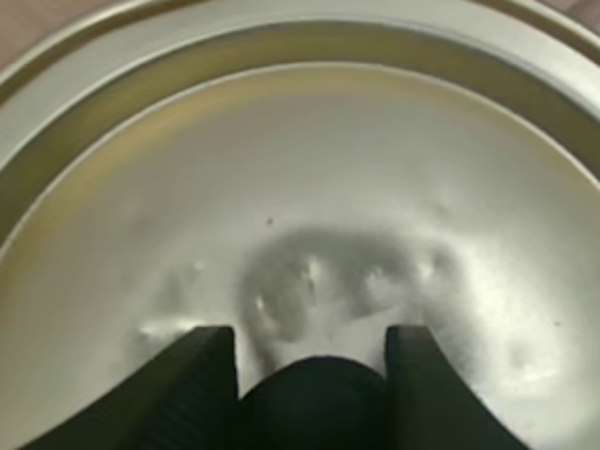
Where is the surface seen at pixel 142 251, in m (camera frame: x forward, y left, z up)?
(0.152, 0.028, -0.005)

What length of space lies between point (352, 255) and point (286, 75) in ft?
0.119

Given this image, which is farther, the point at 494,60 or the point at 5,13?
the point at 5,13

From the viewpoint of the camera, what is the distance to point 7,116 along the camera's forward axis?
0.485ft

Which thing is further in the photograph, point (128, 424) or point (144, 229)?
point (144, 229)

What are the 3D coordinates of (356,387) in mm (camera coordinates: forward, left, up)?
(126, -9, -25)

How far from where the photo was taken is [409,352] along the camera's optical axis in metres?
0.118

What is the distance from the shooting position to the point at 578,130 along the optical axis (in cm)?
14.3

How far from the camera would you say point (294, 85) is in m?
0.151

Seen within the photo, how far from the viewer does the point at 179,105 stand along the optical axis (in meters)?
0.153

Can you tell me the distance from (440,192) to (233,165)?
0.039 metres

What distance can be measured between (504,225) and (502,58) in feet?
0.101

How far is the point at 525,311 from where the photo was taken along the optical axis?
0.473ft

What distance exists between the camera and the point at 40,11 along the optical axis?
0.258 metres

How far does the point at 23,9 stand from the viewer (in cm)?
25.9

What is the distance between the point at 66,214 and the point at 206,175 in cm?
2.7

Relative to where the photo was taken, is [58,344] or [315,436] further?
[58,344]

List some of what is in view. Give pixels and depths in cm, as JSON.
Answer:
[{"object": "gold lid", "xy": [342, 181], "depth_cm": 14.9}]
